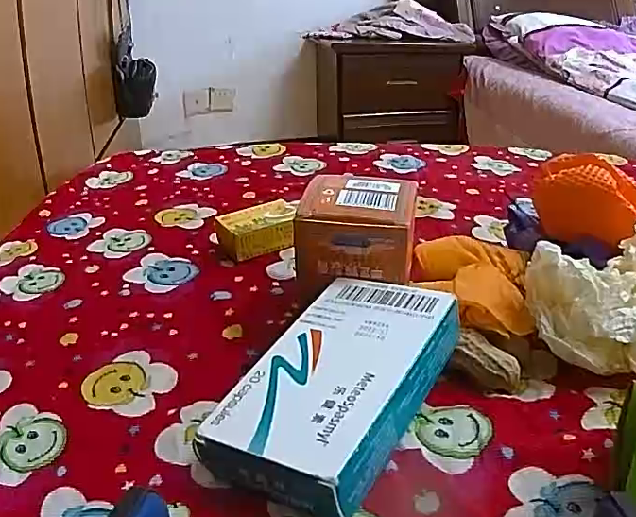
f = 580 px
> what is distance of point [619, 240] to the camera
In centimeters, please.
approximately 22.3 cm
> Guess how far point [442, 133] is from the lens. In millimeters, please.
approximately 1812 mm
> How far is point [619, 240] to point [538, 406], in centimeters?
approximately 8.8 cm
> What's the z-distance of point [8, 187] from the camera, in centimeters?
approximately 66.8 cm
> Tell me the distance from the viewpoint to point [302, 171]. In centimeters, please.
approximately 41.7 cm
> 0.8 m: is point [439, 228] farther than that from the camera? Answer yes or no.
no
